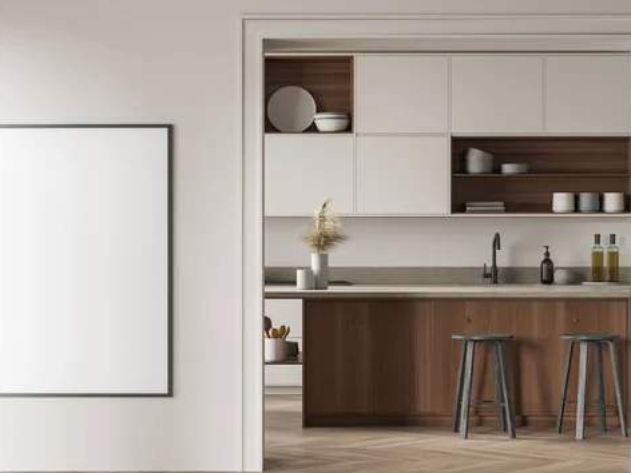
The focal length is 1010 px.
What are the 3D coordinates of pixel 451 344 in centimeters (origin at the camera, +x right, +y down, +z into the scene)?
(85, 68, 639)

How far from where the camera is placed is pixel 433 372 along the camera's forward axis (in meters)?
6.40

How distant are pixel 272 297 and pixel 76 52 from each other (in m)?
2.14

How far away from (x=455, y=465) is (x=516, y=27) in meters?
2.25

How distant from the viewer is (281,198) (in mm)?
7468

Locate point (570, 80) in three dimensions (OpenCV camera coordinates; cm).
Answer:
(183, -112, 733)

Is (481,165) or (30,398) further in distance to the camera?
(481,165)

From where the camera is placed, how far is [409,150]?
7394mm

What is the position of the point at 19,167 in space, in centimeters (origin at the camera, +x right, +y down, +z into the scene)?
(-147, -34, 502)

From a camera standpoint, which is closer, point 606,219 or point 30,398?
point 30,398

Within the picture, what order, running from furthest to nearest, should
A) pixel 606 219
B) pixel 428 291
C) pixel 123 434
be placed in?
1. pixel 606 219
2. pixel 428 291
3. pixel 123 434

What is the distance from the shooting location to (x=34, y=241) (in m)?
5.02

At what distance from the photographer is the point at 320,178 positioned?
7466mm

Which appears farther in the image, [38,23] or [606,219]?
[606,219]

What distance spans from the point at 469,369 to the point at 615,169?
8.20ft

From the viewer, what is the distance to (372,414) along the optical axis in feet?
21.0

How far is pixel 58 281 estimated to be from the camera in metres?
5.02

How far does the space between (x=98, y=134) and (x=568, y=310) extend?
10.4ft

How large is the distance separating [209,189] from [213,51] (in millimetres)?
683

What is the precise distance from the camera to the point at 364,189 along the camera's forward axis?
7448mm

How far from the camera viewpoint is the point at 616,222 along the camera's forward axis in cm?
783

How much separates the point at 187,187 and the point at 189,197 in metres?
0.05

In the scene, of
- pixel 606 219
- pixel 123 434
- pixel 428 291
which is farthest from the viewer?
pixel 606 219
